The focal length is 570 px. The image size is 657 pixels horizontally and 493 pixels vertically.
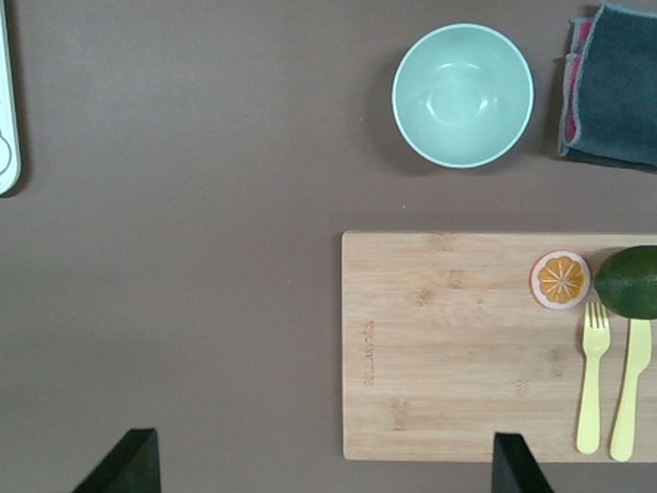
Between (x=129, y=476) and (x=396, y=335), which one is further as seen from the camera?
(x=396, y=335)

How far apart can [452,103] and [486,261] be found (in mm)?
154

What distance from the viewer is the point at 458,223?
54.8cm

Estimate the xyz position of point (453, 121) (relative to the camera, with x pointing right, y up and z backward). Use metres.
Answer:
(0.117, 0.117, -0.521)

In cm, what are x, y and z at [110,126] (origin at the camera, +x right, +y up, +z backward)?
(-21.2, 11.7, -56.7)

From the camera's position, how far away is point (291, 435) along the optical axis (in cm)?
60.5

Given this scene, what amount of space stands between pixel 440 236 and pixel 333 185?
0.377 ft

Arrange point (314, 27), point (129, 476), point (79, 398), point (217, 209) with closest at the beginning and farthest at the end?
point (129, 476) → point (314, 27) → point (217, 209) → point (79, 398)

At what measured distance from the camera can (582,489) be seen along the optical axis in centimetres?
58.4

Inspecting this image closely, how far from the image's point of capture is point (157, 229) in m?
0.580

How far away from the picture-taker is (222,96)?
0.550m

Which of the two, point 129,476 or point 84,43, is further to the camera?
point 84,43

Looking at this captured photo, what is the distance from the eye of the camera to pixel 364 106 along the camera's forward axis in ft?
1.766

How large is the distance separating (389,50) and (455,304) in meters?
0.251

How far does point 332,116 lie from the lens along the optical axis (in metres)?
0.543

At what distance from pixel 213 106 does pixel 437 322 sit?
11.90 inches

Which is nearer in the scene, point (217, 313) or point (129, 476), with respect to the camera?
point (129, 476)

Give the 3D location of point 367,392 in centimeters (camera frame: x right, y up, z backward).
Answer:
(4.0, -14.8, -57.8)

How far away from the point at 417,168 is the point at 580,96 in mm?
160

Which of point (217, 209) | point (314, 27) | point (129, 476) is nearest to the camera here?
point (129, 476)

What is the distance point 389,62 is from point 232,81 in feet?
0.493

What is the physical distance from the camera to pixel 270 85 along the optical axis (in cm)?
54.4

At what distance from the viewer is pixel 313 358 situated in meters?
0.588
